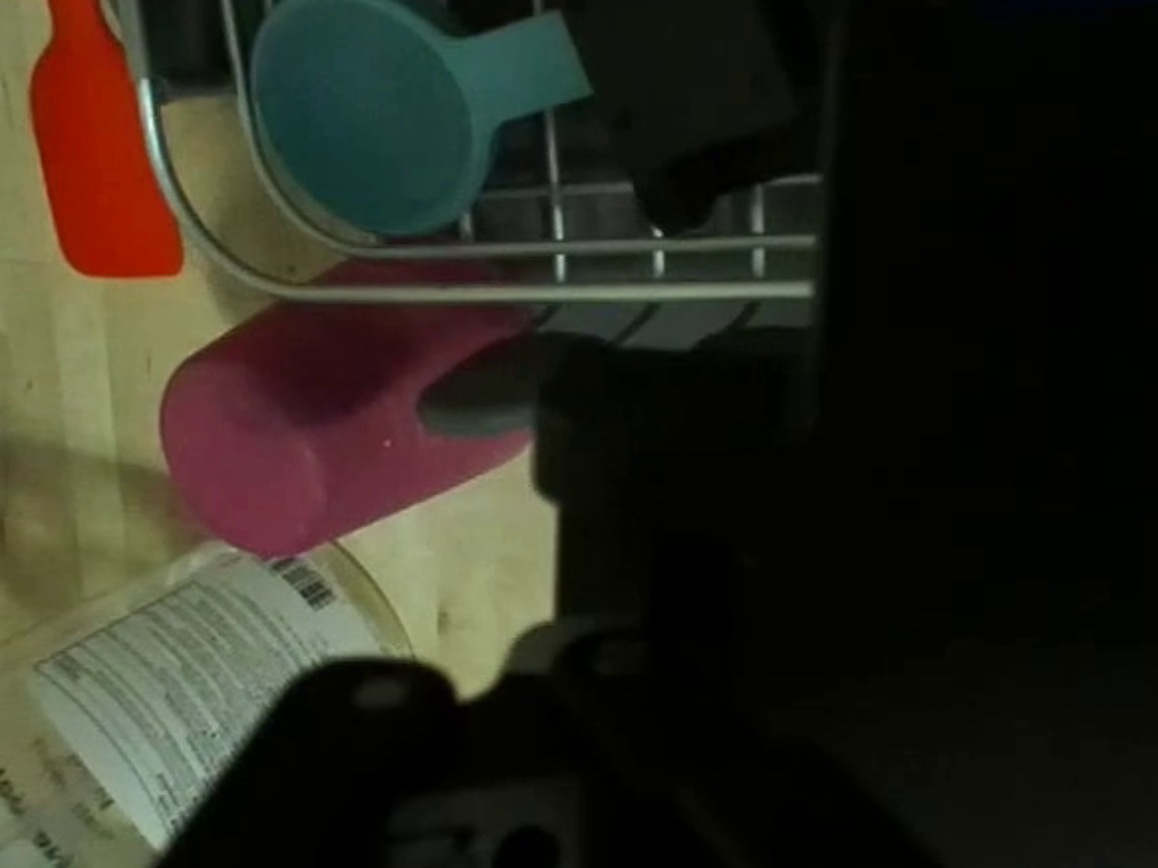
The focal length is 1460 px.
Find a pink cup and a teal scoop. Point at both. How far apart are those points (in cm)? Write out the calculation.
Pink cup: at (298, 426), depth: about 36.1 cm
Teal scoop: at (368, 114), depth: about 39.6 cm
Gap in the image plane: about 8.5 cm
Depth gap = 39.6 - 36.1 = 3.5 cm
Distance = sqrt(gap in the image plane^2 + depth gap^2) = sqrt(8.5^2 + 3.5^2) = 9.2 cm
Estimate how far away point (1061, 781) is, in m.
0.135
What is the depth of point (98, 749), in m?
0.408
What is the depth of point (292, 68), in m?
0.395
